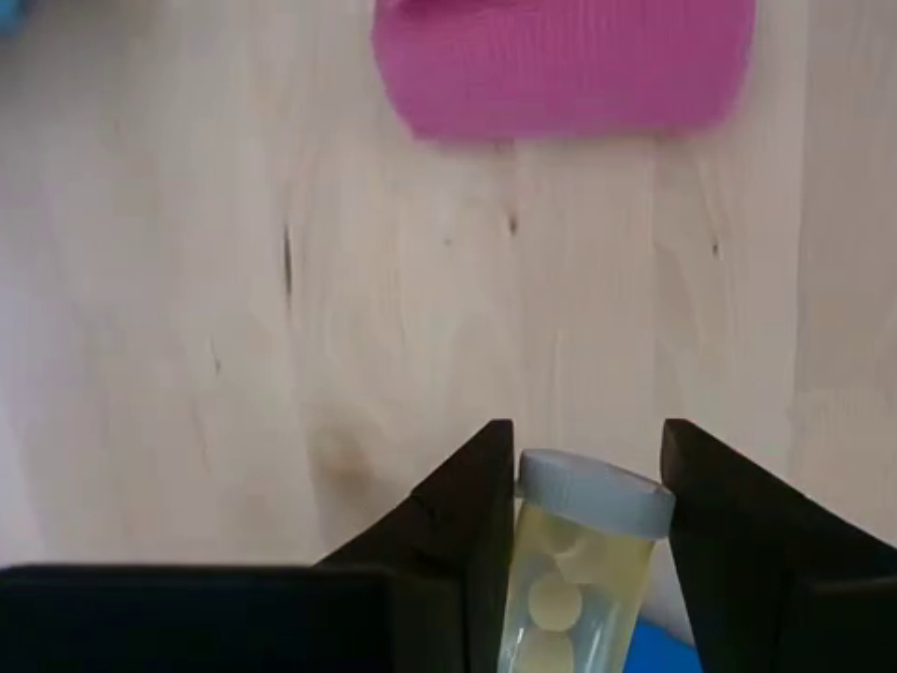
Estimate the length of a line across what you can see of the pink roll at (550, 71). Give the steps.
Actual size ≈ 10.8 cm
Endpoints: (380, 71), (746, 71)
Apparent size = 746 - 380 = 366 px
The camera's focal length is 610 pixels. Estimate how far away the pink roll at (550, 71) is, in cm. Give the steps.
Distance from the camera = focal length * actual size / apparent size = 610 * 10.8 / 366 = 18.0 cm
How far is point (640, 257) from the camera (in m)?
0.225
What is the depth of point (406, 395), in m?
0.242
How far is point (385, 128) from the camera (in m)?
0.222
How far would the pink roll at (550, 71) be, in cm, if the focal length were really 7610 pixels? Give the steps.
Distance from the camera = focal length * actual size / apparent size = 7610 * 10.8 / 366 = 224.6 cm
